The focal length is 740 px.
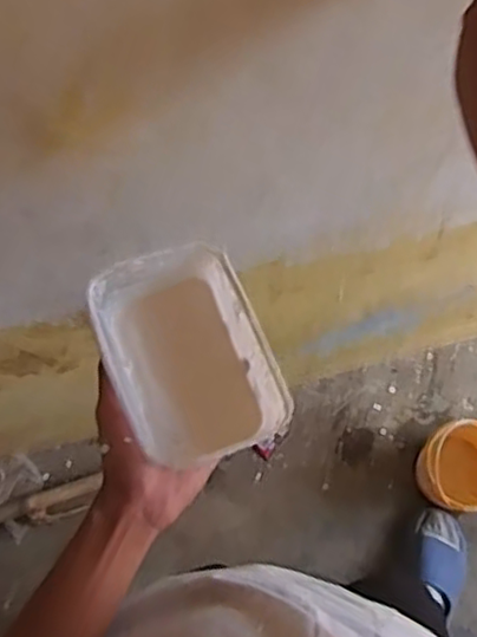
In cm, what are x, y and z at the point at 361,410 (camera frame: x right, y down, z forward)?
(26.7, 19.3, 162.2)

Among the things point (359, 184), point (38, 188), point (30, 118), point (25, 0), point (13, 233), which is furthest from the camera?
point (359, 184)

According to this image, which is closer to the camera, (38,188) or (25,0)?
(25,0)

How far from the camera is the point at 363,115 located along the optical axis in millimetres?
653

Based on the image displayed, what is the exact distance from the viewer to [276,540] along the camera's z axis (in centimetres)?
157.4

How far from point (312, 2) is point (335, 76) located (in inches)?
3.96

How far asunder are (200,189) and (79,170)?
0.134m

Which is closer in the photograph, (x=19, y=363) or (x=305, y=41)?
(x=305, y=41)

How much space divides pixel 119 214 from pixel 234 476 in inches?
38.17

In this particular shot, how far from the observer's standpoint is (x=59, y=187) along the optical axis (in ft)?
2.068

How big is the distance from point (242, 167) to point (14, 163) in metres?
0.210

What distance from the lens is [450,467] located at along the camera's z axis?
144.6 cm

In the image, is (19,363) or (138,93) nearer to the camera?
(138,93)

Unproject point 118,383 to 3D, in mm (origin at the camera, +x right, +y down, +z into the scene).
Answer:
(-92, 48, 587)

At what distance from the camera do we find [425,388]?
1.634 meters

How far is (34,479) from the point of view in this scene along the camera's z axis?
157.9 centimetres

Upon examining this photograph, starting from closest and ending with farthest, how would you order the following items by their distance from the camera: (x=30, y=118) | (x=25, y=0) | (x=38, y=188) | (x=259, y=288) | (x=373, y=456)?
(x=25, y=0)
(x=30, y=118)
(x=38, y=188)
(x=259, y=288)
(x=373, y=456)

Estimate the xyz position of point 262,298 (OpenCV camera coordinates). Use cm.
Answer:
(3.4, -3.0, 102.8)

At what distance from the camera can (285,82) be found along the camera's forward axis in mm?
570

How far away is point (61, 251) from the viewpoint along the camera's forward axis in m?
0.762

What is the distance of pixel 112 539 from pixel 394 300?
2.505ft

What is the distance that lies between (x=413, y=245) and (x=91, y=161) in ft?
1.758

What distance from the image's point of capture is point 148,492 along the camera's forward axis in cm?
58.3
